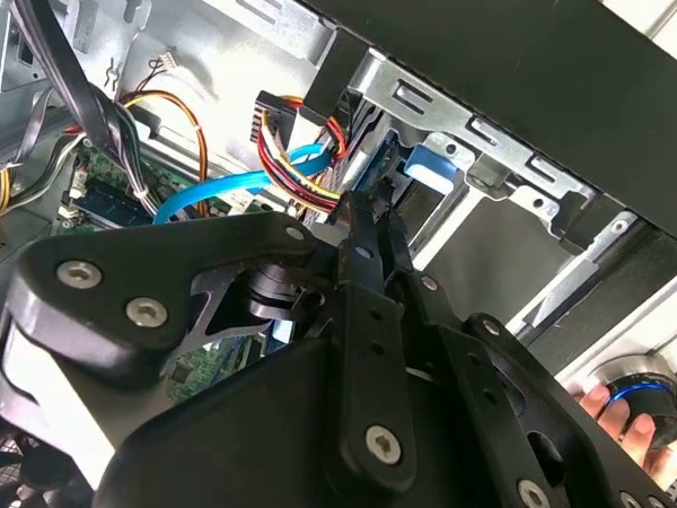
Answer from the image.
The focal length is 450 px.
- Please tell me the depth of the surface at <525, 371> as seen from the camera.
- It's about 107 mm away.
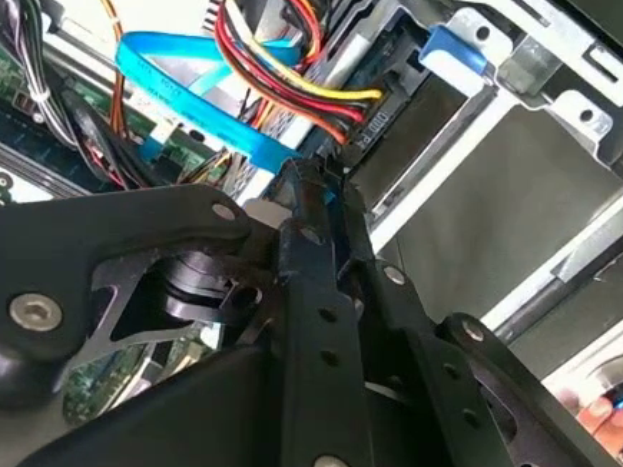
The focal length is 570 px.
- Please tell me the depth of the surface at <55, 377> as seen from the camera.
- It's about 66 mm away.
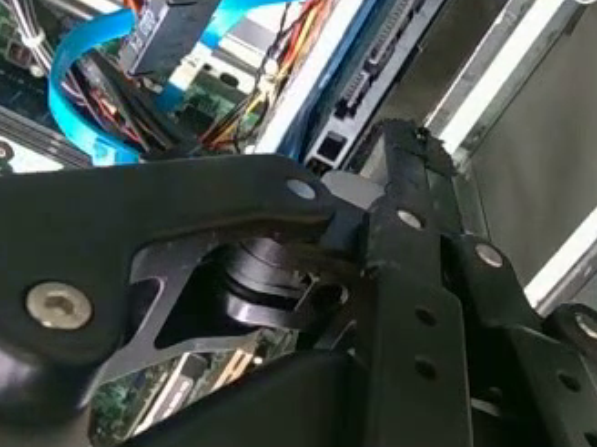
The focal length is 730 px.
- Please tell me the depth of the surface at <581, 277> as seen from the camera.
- It's about 178 mm away.
